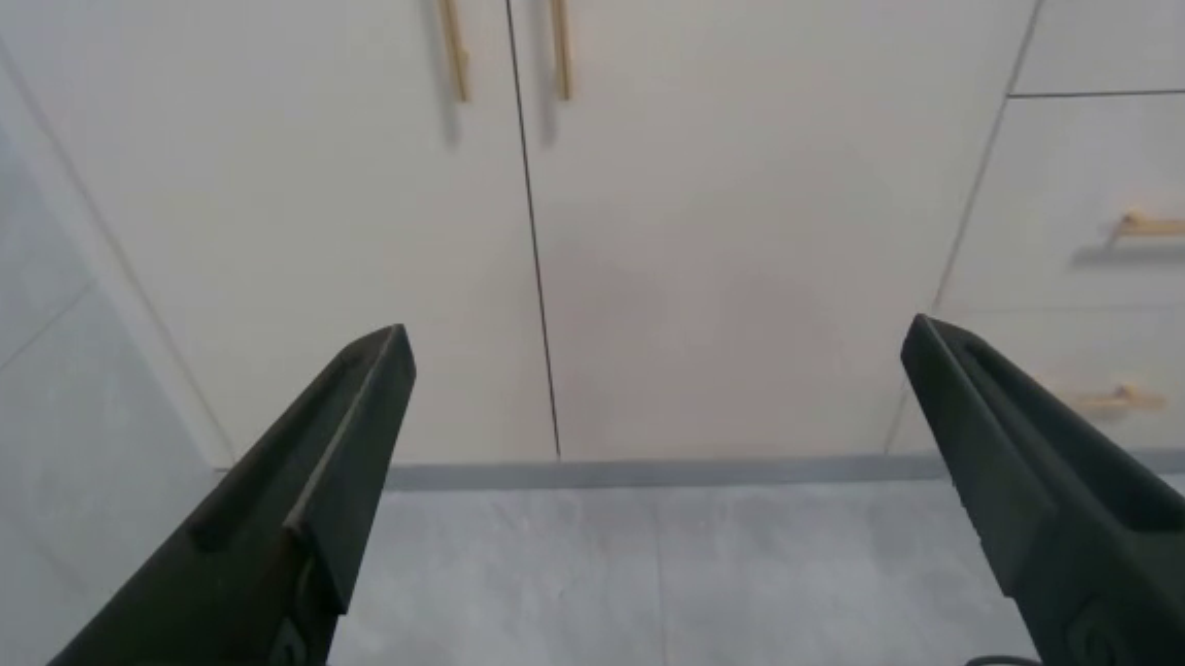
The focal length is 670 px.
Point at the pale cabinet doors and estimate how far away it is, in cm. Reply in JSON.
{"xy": [738, 201], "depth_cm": 62.7}
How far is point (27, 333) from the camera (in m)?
0.584
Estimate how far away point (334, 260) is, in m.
0.658
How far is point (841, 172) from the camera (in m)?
0.610
